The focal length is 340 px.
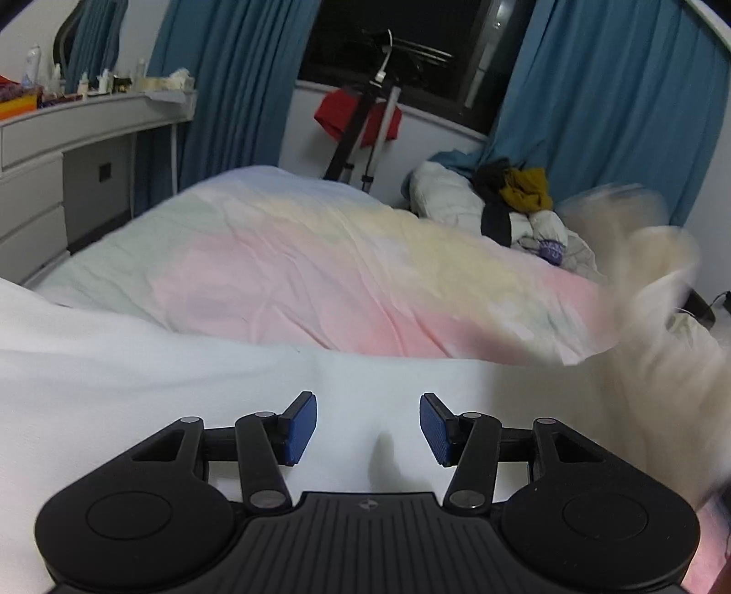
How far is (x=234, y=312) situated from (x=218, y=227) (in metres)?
0.158

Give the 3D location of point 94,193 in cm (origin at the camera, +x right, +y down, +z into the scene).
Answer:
(-140.2, -63.8, 124.7)

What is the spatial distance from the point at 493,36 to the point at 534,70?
367 millimetres

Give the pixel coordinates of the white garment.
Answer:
(192, 393)

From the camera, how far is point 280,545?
48mm

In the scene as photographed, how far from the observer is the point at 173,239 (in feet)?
1.132

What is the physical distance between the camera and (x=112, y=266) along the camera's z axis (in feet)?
0.909

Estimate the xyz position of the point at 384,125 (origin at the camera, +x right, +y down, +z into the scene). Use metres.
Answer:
(0.059, -0.752, 1.187)

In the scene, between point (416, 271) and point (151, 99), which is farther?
point (151, 99)

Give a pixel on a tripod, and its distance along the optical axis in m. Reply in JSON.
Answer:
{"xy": [357, 120], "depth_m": 0.810}

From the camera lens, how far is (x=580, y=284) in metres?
0.610

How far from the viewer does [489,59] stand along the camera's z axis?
1.294 metres

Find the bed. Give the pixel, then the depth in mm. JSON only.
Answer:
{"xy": [320, 256], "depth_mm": 401}

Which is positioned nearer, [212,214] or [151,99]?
[212,214]

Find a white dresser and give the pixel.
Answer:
(47, 140)

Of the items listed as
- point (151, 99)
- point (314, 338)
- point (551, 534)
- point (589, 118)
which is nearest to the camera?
point (551, 534)

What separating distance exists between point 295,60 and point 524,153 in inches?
45.59

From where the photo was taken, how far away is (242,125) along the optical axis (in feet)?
4.623

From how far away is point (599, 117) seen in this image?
1200 millimetres

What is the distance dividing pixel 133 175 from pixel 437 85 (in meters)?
1.715

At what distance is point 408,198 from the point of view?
134.9 cm
